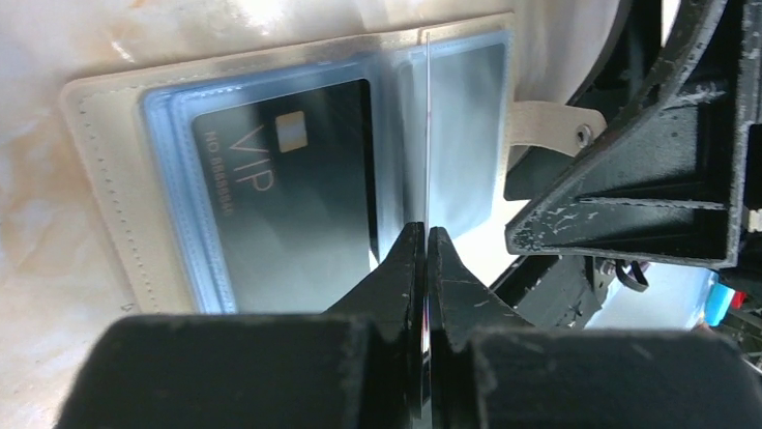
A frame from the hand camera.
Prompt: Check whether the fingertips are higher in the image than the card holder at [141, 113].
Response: no

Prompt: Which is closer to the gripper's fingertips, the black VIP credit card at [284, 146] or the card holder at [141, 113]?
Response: black VIP credit card

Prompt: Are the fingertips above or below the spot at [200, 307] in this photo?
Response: above

